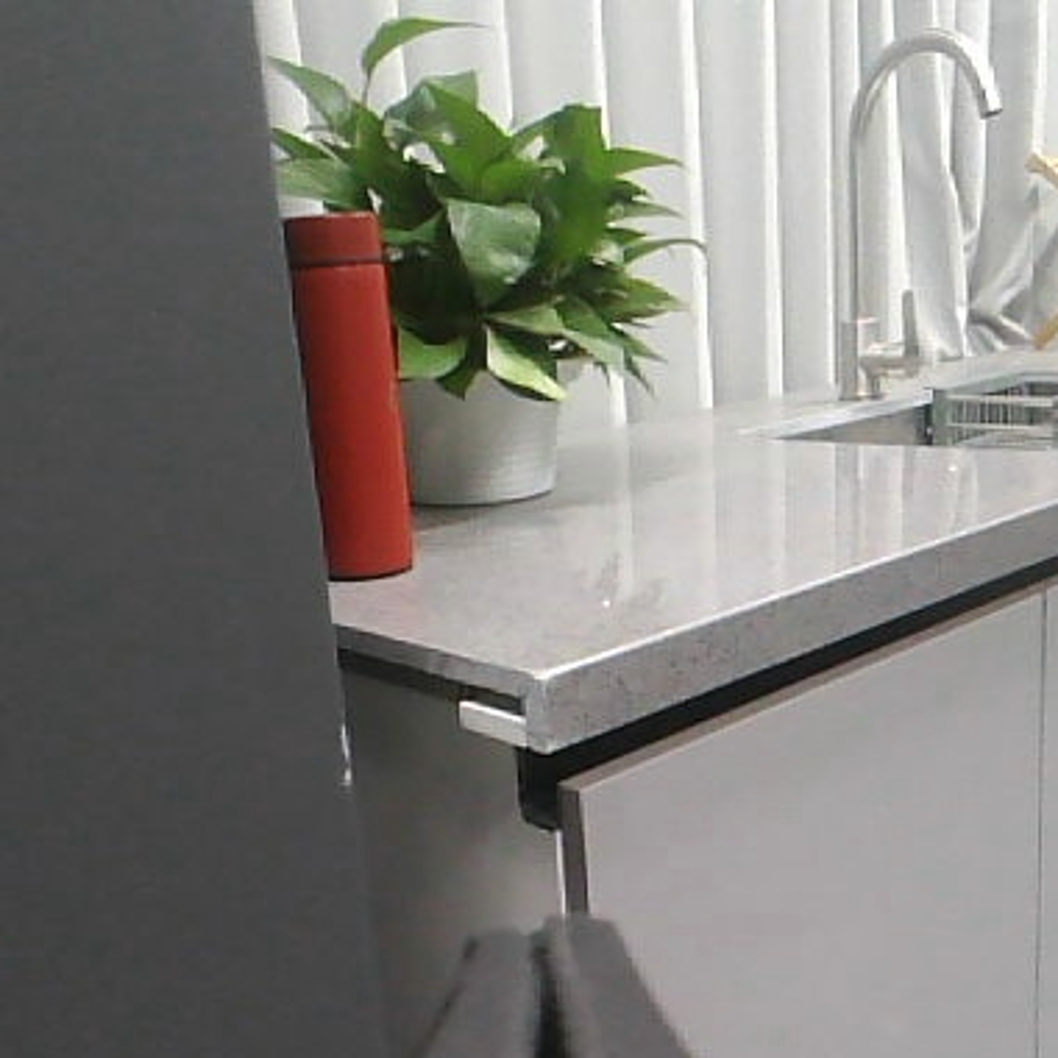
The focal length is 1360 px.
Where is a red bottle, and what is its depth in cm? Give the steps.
Pixel: (346, 391)
Edge pixels: (332, 216), (374, 578)
Size in pixels = √((374 − 332)² + (578 − 216)²) = 364 px
Physical size ≈ 23.8 cm
Distance = focal length × physical size ÷ size in pixels = 1360 × 23.8 ÷ 364 = 88.9 cm
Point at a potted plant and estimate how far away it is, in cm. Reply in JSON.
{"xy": [483, 279], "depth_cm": 104.6}
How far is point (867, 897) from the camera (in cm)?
92.9
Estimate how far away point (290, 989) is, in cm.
55.3
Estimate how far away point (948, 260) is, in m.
2.07
